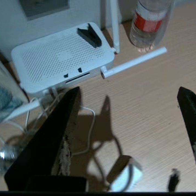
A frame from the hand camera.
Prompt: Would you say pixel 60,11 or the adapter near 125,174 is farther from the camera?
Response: The more distant is pixel 60,11.

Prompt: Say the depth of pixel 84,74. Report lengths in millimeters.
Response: I'd say 392 mm.

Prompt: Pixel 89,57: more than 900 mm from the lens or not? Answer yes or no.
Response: no

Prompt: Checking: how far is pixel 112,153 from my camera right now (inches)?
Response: Estimated at 14.1 in.

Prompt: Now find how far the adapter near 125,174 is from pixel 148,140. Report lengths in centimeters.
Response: The distance is about 8.2 cm.

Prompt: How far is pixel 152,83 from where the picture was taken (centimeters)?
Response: 41.2 cm, roughly.

